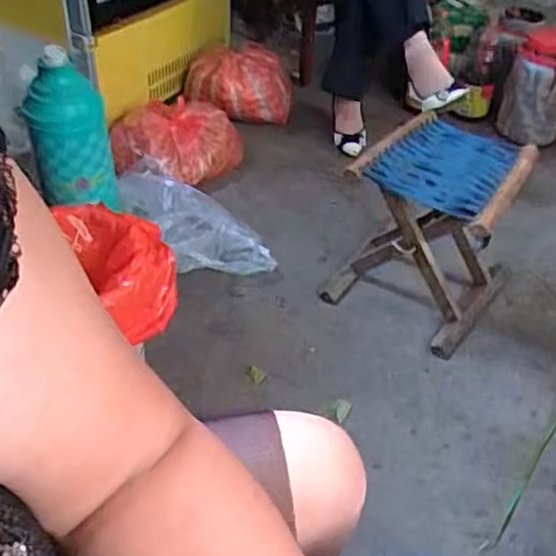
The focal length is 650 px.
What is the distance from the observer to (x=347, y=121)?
5.280ft

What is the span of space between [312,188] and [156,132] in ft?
1.231

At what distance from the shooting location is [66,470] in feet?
0.927

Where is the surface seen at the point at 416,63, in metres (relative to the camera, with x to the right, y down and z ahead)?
(0.313, -0.484, 1.461)

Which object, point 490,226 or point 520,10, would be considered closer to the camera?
point 490,226

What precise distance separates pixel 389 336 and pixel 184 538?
92.5cm

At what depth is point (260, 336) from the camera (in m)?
1.185

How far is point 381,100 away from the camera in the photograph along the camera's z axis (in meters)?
1.750

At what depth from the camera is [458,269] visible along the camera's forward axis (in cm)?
127.3

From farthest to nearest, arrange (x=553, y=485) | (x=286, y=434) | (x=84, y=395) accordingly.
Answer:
(x=553, y=485), (x=286, y=434), (x=84, y=395)

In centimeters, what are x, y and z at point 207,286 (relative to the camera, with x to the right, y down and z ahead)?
(-13.4, 1.7, 124.4)

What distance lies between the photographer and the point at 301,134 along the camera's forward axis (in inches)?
64.52

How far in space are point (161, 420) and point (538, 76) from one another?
1510 mm

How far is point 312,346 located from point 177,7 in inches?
38.99

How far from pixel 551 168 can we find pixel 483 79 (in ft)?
0.924

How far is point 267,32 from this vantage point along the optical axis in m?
2.134

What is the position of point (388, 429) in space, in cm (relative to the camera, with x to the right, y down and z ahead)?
(18.3, 25.1, 107.2)

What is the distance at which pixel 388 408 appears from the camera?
43.40 inches

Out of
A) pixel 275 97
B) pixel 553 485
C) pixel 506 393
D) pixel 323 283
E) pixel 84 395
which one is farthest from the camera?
pixel 275 97

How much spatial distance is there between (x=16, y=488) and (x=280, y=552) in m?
0.127

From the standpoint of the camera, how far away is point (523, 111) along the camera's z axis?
157.2cm

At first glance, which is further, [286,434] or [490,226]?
[490,226]

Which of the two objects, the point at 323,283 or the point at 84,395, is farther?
the point at 323,283
